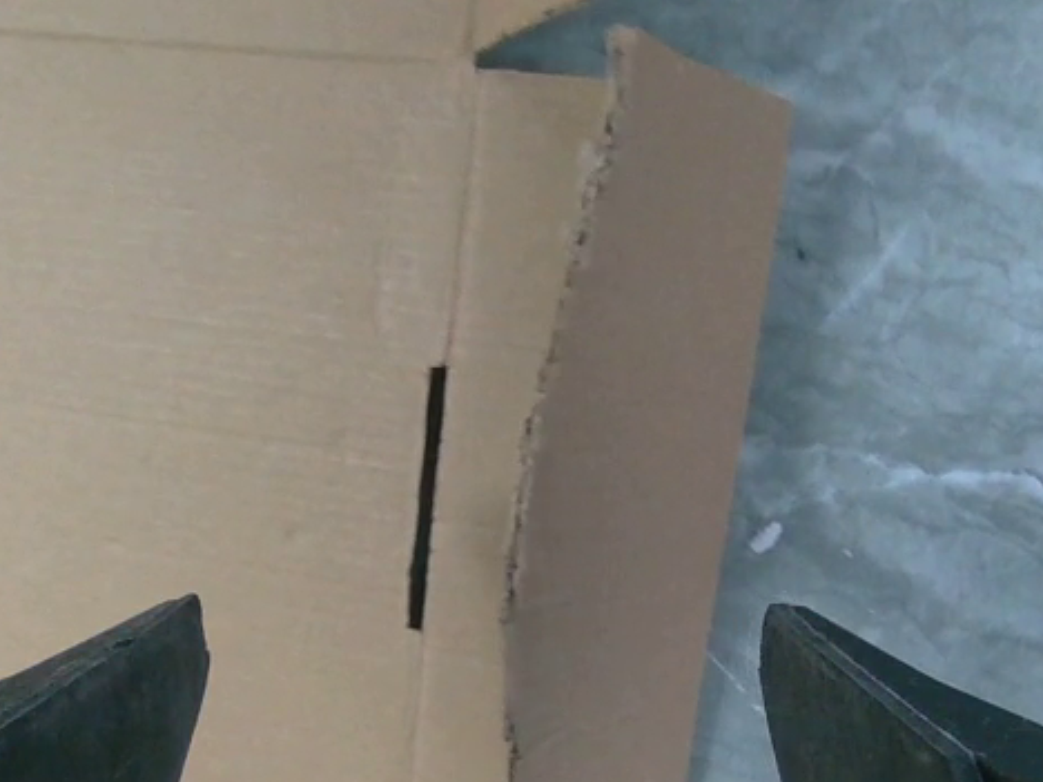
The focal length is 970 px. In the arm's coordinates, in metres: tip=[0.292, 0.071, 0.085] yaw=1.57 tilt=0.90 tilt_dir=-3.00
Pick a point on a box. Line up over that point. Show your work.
Box: at (110, 297)
Where the gripper would land: (499, 618)
Offset right in the image ~ -0.108 m
Offset up in the image ~ 0.070 m
Image right, in the arm's axes = (cos(yaw), sin(yaw)) = (cos(1.57), sin(1.57)) = (0.001, 1.000)
Image up, in the arm's axes = (-sin(yaw), cos(yaw)) = (-1.000, 0.001)
Move = offset right * image right + offset up * image up = -0.108 * (0.001, 1.000) + 0.070 * (-1.000, 0.001) = (-0.070, -0.108) m
Target = tip + move = (0.292, 0.071) + (-0.070, -0.108) = (0.222, -0.037) m
Length of the move = sqrt((-0.070)**2 + (-0.108)**2) = 0.129 m
Already lined up (within 0.02 m)? 0.129 >= 0.02, so no
